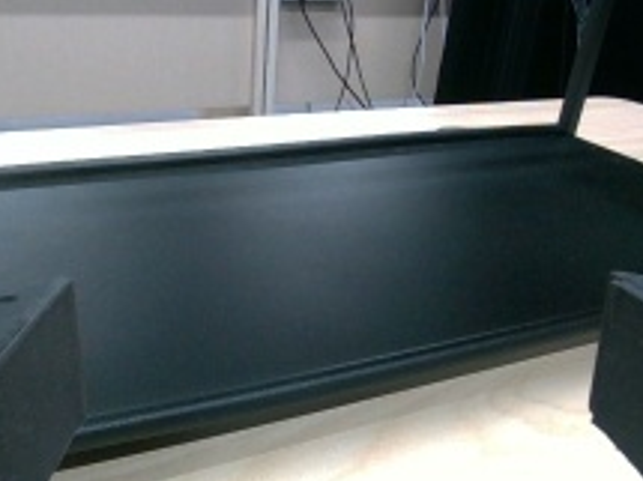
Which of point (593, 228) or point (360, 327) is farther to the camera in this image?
point (593, 228)

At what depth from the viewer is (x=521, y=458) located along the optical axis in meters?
0.211

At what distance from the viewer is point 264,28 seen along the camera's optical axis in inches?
56.52

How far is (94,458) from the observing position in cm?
19.2

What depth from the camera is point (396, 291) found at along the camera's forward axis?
0.954 ft

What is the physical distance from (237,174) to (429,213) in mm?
121

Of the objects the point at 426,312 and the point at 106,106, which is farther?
the point at 106,106

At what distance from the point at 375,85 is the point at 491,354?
4.785ft

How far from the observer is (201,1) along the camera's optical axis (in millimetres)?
1345

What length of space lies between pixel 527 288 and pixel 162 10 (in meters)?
1.194

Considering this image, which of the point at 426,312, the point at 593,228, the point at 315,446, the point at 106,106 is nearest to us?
the point at 315,446

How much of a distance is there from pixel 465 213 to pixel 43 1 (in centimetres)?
110.3

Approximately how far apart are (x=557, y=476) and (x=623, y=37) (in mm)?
1200

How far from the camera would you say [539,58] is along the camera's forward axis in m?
1.348

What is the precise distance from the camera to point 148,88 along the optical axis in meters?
1.369

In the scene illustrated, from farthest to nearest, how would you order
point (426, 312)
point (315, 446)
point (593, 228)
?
point (593, 228) > point (426, 312) > point (315, 446)

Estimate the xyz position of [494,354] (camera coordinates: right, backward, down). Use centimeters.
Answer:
(6.7, -25.4, 4.4)

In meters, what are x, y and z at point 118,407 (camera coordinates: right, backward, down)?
(-0.064, -0.201, 0.053)

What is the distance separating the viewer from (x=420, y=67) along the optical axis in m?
1.683

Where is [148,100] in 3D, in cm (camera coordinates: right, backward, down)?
(-37.2, -138.1, -30.0)

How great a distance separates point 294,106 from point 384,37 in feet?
0.917

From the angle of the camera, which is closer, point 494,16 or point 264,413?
point 264,413

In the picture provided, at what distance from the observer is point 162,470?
0.191 meters
